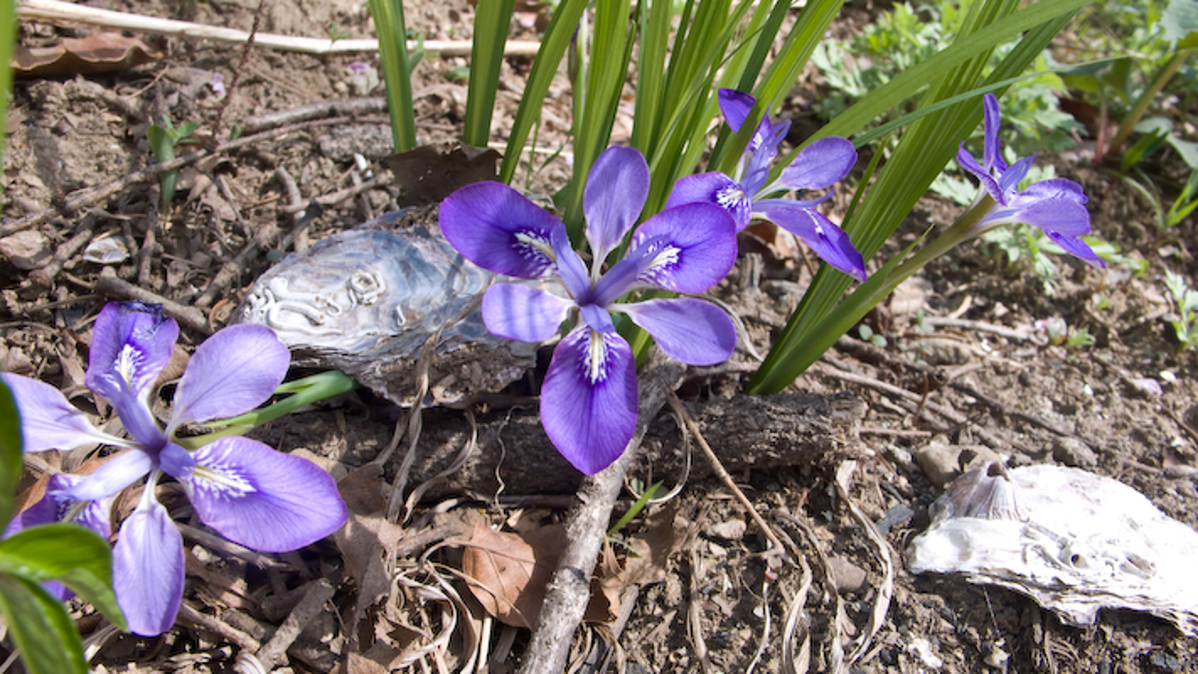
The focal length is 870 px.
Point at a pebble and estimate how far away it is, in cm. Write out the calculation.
Location: (951, 460)
Edges: (915, 462), (1000, 455)
Size in the image = √((1000 - 915)² + (462 - 455)²) = 85 px
Real size ≈ 2.9 cm
Distance from the camera = focal length × real size / size in the image = 870 × 2.9 / 85 = 29.7 cm
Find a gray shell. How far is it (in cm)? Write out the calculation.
Location: (388, 312)
Edges: (260, 278), (533, 353)
Size in the image = √((533 - 260)² + (353 - 278)²) = 283 px
Real size ≈ 8.6 cm
Distance from the camera = focal length × real size / size in the image = 870 × 8.6 / 283 = 26.4 cm
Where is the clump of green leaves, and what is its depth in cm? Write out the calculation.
Location: (167, 152)
Edges: (164, 211), (169, 117)
Size in the image = √((169 - 164)² + (211 - 117)²) = 94 px
Real size ≈ 3.2 cm
Distance from the camera = focal length × real size / size in the image = 870 × 3.2 / 94 = 29.6 cm
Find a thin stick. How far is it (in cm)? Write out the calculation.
Location: (725, 474)
Edges: (669, 395), (782, 553)
Size in the image = √((782 - 669)² + (553 - 395)²) = 194 px
Real size ≈ 6.2 cm
Distance from the camera = focal length × real size / size in the image = 870 × 6.2 / 194 = 27.8 cm
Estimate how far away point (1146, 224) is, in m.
0.420
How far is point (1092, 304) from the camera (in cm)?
38.2
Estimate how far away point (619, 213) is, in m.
0.226
